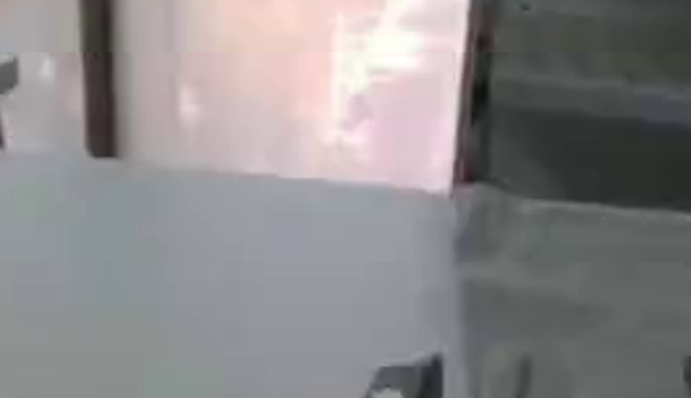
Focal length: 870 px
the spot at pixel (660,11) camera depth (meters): 1.31
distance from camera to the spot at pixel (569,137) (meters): 1.36
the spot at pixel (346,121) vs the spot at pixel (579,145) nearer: spot at pixel (579,145)
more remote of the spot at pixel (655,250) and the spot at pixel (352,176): spot at pixel (352,176)
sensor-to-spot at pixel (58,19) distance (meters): 1.74
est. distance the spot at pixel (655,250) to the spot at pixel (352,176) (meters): 1.28
